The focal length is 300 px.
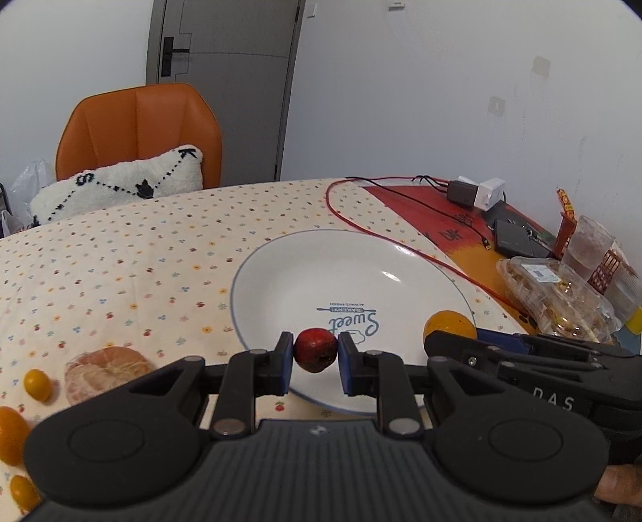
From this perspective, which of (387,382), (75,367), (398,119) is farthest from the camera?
(398,119)

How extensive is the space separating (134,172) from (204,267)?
516mm

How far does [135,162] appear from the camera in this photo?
62.1 cm

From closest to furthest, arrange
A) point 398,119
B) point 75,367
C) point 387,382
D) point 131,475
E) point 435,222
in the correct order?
1. point 131,475
2. point 387,382
3. point 75,367
4. point 435,222
5. point 398,119

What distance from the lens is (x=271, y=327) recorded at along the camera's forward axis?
23.2 centimetres

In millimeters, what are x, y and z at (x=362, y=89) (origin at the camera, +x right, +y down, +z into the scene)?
(199, -777, 1124)

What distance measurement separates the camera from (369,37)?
98.9cm

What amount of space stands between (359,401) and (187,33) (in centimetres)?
179.7

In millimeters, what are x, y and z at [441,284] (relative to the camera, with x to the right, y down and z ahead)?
(122, 15, 274)

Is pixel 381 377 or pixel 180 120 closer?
pixel 381 377

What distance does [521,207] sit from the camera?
691 mm

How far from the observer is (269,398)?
0.637 feet

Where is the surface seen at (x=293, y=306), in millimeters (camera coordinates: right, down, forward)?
(-21, 34, 262)

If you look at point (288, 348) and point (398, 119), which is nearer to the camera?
point (288, 348)

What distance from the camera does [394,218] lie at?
17.65 inches

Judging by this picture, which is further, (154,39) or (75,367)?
(154,39)

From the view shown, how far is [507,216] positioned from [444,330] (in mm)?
601

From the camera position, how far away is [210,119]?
0.71m

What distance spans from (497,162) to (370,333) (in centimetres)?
76.8

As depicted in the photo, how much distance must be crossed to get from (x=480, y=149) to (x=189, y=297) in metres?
0.88

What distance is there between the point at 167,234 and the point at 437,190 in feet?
1.82

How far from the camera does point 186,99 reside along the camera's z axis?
2.229ft

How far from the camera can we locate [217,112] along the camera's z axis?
1.52 metres
